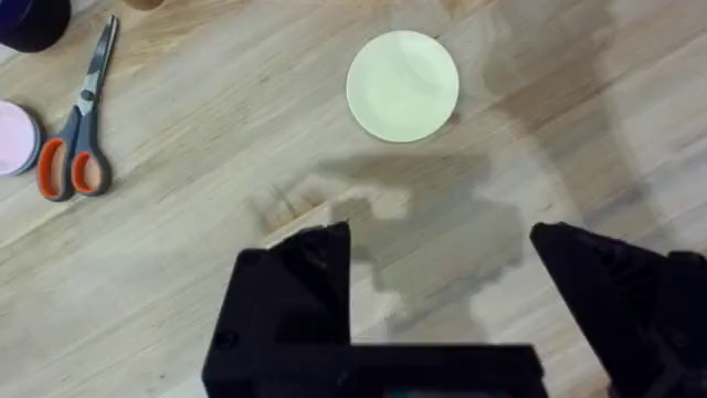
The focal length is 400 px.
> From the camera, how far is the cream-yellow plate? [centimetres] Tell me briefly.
The camera is separated from the cream-yellow plate by 41.6 centimetres.
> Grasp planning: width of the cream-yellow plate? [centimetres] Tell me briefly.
The estimated width of the cream-yellow plate is 11.4 centimetres.
